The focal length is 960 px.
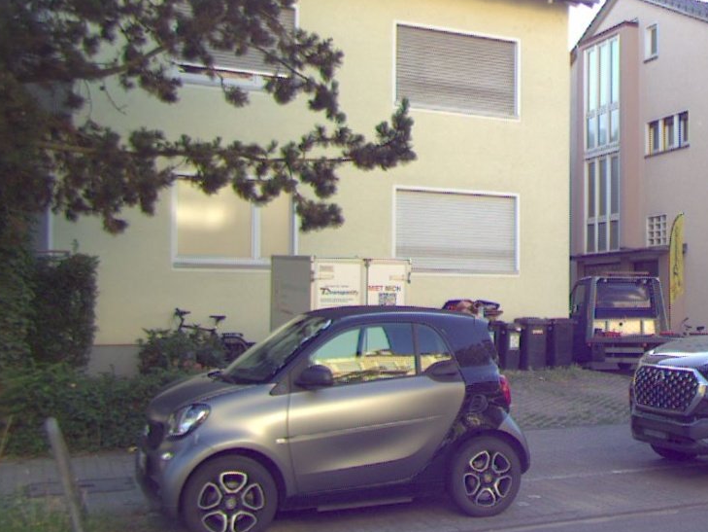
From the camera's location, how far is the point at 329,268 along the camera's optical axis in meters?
12.6

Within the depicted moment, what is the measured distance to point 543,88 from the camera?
2024cm

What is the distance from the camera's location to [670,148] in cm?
2516

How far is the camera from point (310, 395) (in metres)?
6.91

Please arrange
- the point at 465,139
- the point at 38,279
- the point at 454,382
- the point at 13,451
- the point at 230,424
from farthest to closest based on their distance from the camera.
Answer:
the point at 465,139
the point at 38,279
the point at 13,451
the point at 454,382
the point at 230,424

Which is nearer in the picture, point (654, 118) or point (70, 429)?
point (70, 429)

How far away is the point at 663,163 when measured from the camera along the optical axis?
1001 inches

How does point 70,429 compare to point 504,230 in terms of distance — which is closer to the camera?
point 70,429

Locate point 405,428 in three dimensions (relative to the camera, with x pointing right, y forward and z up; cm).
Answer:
(39, 714, -115)

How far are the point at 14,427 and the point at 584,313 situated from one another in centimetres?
1296

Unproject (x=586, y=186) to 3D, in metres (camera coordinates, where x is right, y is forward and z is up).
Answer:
(7.20, 29.31, 2.42)

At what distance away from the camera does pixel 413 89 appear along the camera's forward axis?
19441 mm

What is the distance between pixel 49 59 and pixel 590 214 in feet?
65.7

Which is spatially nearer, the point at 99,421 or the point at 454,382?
the point at 454,382

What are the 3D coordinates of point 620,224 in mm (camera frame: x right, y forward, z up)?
(7615, 26777, 1192)

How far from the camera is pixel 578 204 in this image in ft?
95.7

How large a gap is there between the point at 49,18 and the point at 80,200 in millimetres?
4243

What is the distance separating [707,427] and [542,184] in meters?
12.6

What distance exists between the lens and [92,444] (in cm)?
1039

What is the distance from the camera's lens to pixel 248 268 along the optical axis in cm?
1838

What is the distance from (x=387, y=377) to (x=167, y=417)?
59.0 inches

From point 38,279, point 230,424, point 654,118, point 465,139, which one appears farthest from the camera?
point 654,118

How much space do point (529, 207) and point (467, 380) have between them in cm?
1313
